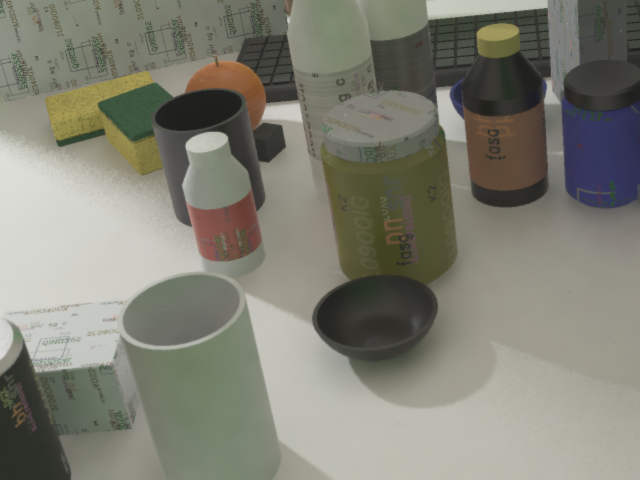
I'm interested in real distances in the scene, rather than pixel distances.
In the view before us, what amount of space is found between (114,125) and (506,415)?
19.37 inches

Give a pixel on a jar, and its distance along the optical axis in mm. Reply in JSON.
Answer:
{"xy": [602, 133], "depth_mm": 824}

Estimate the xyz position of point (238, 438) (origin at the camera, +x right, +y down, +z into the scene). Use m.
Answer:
(-0.045, 0.109, 0.646)

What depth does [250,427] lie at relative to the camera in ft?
2.132

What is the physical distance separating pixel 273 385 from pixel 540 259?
0.695 feet

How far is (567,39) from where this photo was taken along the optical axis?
3.107ft

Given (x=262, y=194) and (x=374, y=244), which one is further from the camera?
(x=262, y=194)

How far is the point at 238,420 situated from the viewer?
64.2 centimetres

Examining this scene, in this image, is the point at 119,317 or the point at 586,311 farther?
the point at 586,311

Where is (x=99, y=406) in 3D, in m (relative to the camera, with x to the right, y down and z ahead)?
(-0.135, 0.102, 0.726)

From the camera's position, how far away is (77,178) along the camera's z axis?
1.032 meters

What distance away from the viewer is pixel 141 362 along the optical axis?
0.619 m

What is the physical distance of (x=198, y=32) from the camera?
1.198 metres

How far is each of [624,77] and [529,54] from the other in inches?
9.67

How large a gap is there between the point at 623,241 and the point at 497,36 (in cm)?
16.9

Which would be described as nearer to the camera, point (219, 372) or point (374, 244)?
point (219, 372)

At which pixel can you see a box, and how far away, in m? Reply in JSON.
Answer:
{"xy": [80, 365], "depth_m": 0.712}

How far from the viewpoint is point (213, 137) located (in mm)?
833

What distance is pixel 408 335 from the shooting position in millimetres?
766
